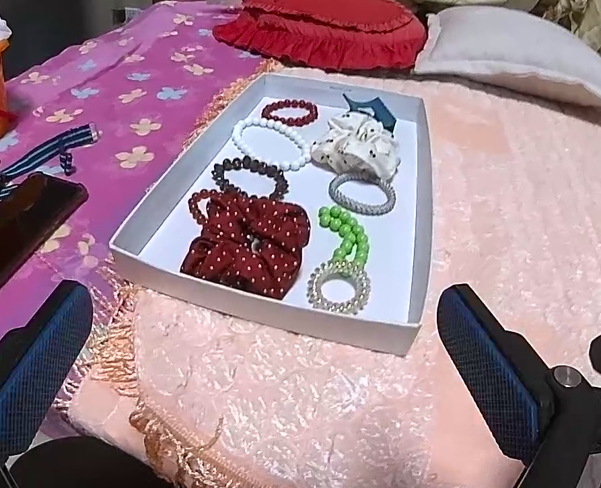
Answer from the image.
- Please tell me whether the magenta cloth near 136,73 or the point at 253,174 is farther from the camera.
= magenta cloth near 136,73
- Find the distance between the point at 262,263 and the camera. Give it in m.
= 0.268
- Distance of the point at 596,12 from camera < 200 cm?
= Yes
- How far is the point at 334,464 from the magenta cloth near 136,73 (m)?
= 0.591
